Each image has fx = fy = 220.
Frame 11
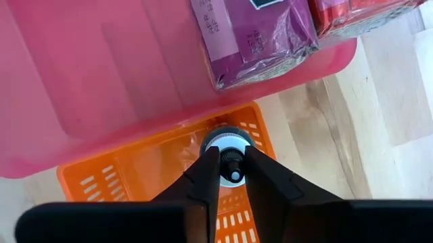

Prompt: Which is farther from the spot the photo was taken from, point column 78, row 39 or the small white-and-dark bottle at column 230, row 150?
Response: point column 78, row 39

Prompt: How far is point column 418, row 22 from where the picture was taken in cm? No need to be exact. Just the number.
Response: 20

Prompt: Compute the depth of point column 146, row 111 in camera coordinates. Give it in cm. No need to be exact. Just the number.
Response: 21

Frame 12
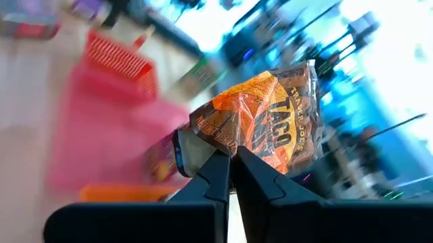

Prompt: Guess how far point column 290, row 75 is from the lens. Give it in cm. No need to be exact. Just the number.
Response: 14

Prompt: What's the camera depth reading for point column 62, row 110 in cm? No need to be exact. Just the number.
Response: 36

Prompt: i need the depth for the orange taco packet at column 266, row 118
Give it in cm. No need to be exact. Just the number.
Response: 13

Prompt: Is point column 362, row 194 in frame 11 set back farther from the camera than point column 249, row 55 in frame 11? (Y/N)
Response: Y.

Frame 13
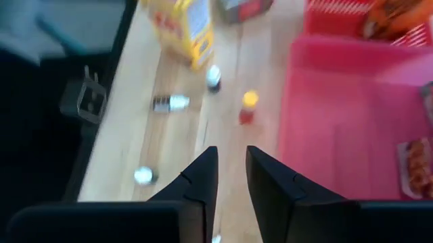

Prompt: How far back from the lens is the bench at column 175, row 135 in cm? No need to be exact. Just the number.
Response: 30

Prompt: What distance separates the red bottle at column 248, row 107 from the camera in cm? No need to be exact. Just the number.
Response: 25

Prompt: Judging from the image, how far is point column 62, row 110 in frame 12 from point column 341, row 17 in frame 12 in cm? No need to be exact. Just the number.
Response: 321

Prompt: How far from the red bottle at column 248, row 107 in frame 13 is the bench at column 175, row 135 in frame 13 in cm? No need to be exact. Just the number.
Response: 11

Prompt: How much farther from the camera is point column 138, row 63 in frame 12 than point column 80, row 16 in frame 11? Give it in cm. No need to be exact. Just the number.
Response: 31

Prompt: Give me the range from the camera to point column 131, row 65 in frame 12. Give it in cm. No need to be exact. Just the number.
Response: 50

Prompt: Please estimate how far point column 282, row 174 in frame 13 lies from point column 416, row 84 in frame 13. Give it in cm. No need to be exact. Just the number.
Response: 34

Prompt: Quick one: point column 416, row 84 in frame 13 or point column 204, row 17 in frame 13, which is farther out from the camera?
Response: point column 416, row 84 in frame 13

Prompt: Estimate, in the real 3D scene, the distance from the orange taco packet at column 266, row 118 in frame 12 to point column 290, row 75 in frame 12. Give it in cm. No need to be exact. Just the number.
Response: 4

